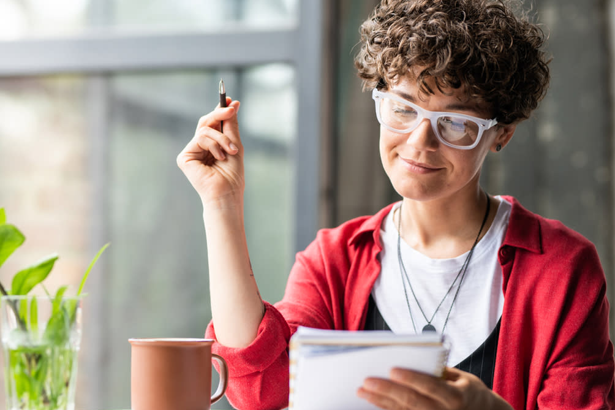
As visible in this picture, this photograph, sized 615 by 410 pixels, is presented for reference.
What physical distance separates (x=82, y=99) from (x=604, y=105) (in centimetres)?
186

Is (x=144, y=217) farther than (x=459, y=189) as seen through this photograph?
Yes

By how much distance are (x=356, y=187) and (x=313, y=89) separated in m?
0.39

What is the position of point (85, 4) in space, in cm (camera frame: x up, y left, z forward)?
(74, 82, 255)

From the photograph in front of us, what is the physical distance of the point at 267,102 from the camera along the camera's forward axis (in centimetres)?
239

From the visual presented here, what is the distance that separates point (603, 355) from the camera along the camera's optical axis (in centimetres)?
121

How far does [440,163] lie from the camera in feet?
4.17

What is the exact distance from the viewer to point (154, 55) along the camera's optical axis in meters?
2.44

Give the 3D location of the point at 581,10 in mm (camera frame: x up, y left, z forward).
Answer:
(669, -944, 2402)

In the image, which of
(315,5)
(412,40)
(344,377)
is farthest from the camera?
(315,5)

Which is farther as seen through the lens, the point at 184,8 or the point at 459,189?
the point at 184,8

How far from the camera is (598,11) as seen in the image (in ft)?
7.87

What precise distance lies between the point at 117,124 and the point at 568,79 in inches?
63.4

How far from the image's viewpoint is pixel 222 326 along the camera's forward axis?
114 centimetres

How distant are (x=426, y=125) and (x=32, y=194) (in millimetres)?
1837

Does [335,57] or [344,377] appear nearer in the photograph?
[344,377]

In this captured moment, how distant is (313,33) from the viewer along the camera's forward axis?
233cm

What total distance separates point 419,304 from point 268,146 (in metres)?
1.15

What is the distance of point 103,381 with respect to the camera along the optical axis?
247 cm

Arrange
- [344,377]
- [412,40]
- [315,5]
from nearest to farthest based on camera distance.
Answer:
[344,377] < [412,40] < [315,5]

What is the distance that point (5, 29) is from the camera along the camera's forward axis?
2.60 metres

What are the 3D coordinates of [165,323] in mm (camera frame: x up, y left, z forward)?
(-422, 509, 2461)

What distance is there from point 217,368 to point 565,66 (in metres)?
1.85
